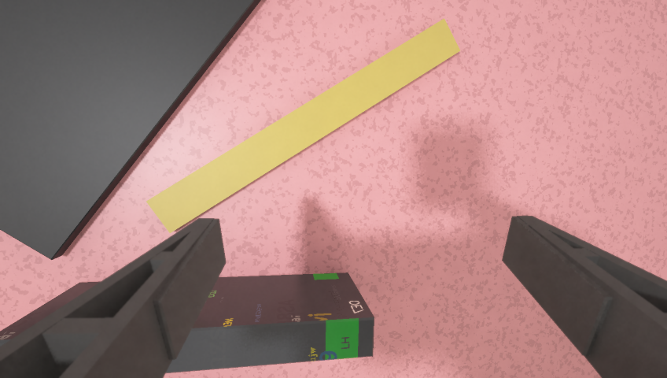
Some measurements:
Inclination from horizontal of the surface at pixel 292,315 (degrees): 90
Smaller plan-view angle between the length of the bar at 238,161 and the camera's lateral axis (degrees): 32
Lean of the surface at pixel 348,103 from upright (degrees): 90
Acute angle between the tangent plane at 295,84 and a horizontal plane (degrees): 0
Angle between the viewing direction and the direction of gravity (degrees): 11
